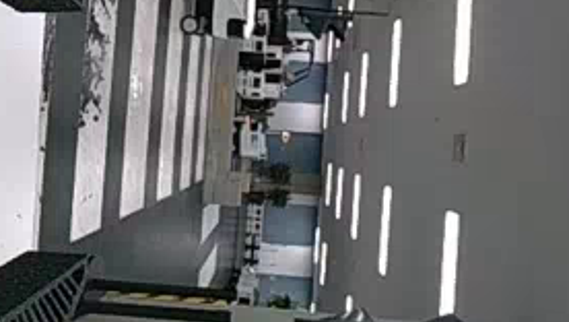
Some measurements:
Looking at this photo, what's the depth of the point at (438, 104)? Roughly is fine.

Along the camera's viewing axis, the point at (438, 104) is 4.7m out.

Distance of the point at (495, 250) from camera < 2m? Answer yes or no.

no

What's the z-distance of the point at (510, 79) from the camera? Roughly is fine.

The picture puts the point at (510, 79) at a depth of 3.3m.

